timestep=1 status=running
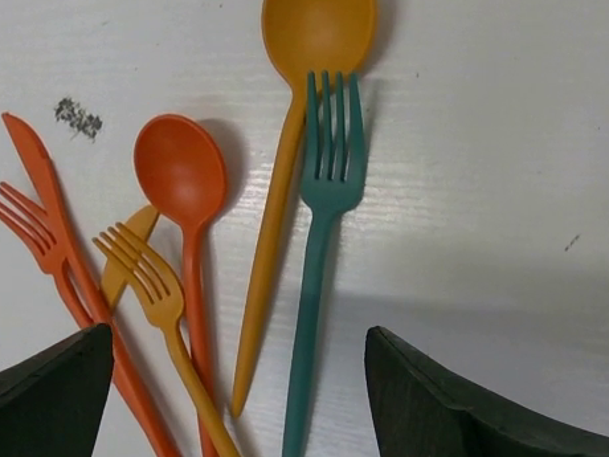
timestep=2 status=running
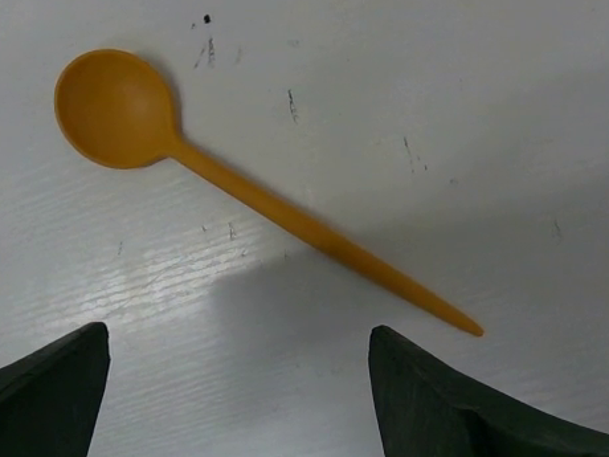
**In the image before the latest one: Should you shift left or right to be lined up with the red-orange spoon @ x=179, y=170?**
left

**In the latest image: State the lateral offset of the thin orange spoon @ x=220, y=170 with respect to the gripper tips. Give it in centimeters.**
left 0.8

